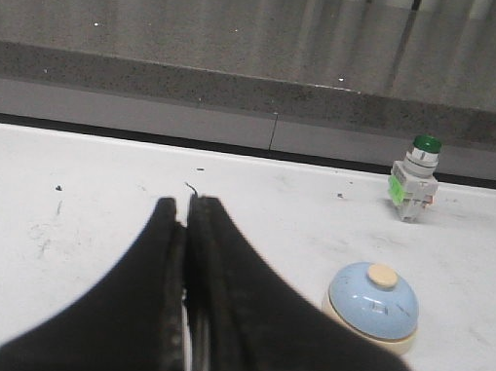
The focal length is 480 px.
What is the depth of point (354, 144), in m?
0.540
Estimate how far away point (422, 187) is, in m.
0.448
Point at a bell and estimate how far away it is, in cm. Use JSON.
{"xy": [372, 305], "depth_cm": 31.7}
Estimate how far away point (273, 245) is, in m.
0.408
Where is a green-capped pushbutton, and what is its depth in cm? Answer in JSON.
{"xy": [414, 178], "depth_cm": 44.9}
